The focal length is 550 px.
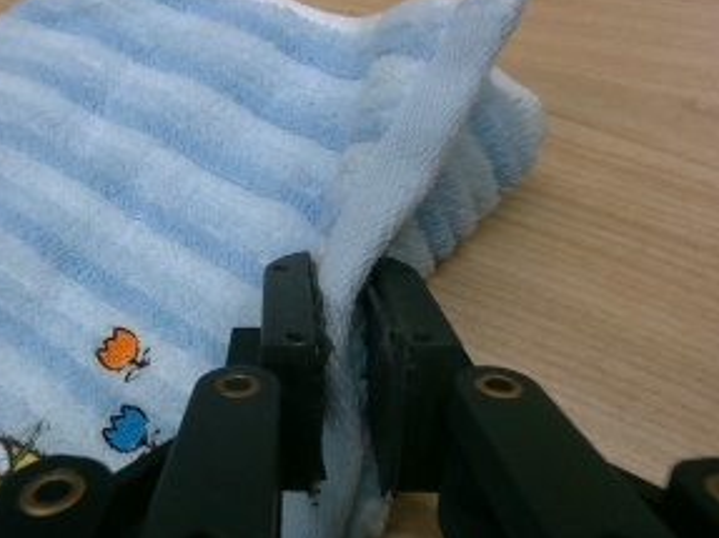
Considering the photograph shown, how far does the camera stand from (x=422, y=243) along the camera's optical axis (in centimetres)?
9.9

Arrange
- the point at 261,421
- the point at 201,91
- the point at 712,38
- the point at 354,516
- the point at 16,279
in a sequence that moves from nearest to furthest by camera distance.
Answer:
the point at 261,421 → the point at 354,516 → the point at 16,279 → the point at 201,91 → the point at 712,38

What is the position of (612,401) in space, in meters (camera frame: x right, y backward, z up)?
(0.046, -0.107, -0.025)

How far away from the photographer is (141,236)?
11.2cm

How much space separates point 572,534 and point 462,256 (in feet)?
0.233

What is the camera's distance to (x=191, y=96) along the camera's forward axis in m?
0.127

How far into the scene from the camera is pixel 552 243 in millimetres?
123

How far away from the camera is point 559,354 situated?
11.2 cm

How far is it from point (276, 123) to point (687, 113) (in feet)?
0.315

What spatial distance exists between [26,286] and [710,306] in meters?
0.138

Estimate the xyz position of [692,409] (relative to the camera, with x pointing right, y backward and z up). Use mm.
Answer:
(59, -106, -25)

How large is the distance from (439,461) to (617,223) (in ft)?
0.246

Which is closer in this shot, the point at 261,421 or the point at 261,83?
the point at 261,421

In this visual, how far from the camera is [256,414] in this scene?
0.061 m

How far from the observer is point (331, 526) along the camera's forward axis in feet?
0.252

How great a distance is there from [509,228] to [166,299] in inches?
2.97

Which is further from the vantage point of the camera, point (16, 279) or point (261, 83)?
point (261, 83)

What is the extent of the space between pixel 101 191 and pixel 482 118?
8.2cm

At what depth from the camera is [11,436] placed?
95 mm

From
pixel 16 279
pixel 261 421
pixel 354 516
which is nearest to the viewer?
pixel 261 421

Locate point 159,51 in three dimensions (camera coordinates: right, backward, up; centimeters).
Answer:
(-5.1, -13.2, 5.5)

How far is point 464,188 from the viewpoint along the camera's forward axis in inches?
3.88

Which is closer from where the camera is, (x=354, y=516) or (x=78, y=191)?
(x=354, y=516)
